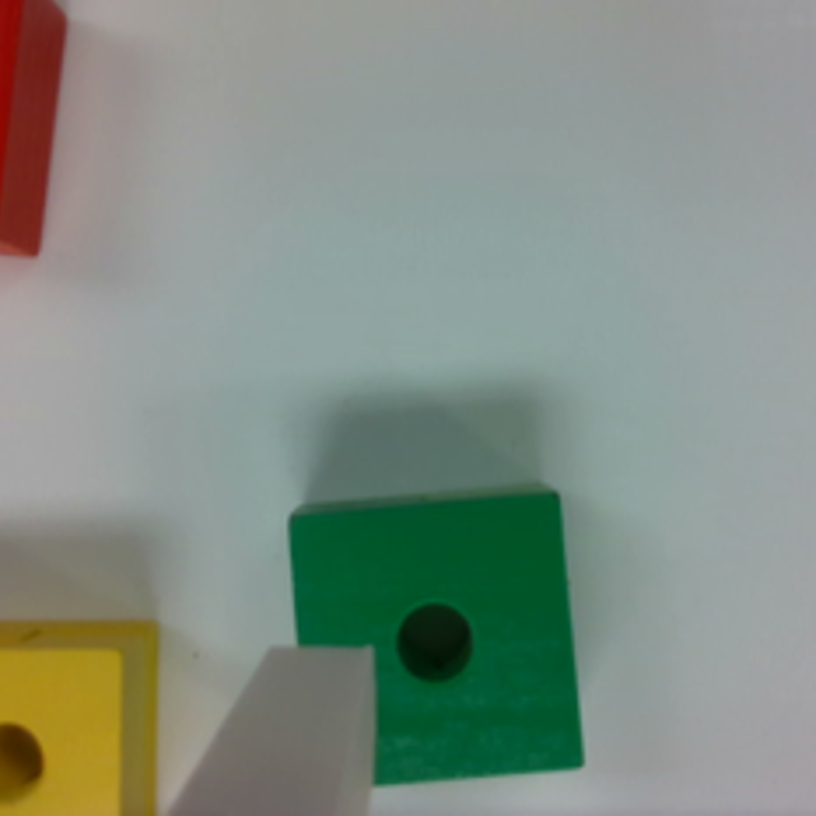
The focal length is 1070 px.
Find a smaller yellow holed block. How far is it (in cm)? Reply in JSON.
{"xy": [26, 719], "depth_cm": 22.0}
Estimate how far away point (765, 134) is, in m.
0.251
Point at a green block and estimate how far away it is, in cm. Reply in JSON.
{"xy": [450, 583], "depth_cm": 22.0}
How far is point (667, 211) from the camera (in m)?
0.251
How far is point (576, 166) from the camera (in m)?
0.251
